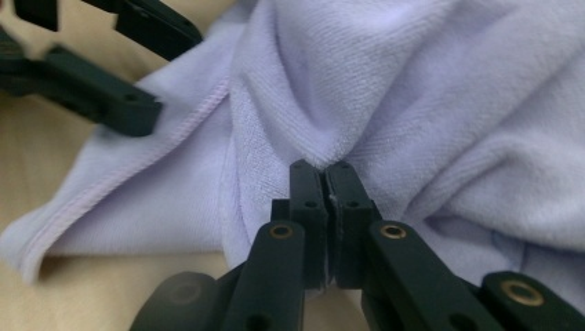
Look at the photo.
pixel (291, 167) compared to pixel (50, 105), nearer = pixel (291, 167)
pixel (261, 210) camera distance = 0.116 m
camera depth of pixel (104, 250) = 0.118 m
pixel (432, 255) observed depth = 0.062 m
